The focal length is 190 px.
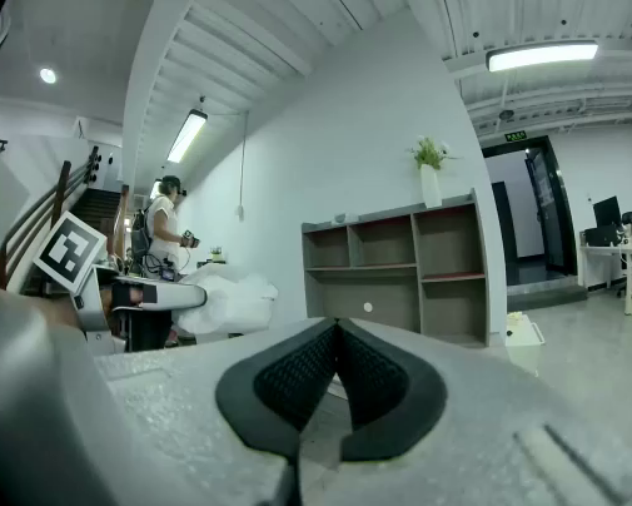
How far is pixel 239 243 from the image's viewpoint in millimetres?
1778

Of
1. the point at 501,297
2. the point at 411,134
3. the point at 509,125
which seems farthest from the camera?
the point at 509,125

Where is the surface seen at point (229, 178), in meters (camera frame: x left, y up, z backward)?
(0.979, 0.798, -1.945)

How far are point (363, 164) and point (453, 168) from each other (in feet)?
1.548

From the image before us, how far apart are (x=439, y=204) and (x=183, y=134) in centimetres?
232.2

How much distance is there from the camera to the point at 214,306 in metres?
0.212

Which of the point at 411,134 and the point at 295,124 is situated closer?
the point at 411,134

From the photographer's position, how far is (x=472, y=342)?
0.569m

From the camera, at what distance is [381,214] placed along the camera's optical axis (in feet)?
2.888

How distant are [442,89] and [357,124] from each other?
0.520 m

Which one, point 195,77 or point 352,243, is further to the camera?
point 195,77

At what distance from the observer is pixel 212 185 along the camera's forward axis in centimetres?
226.4

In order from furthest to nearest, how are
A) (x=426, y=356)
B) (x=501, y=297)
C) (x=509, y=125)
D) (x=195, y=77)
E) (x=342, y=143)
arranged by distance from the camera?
(x=509, y=125) → (x=195, y=77) → (x=342, y=143) → (x=501, y=297) → (x=426, y=356)

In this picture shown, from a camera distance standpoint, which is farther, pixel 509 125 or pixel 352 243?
pixel 509 125

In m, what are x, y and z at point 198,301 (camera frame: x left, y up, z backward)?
(0.135, -0.057, -0.205)

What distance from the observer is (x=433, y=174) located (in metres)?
0.632

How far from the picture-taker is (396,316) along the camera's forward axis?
2.835ft

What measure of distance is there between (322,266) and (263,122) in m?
1.502

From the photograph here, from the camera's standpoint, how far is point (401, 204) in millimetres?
828

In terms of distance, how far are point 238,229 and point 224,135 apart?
140.2 cm

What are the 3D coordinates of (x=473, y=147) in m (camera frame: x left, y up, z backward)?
(-0.689, 0.456, -0.578)

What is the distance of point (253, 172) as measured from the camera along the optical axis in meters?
1.635

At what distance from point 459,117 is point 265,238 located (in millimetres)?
1498
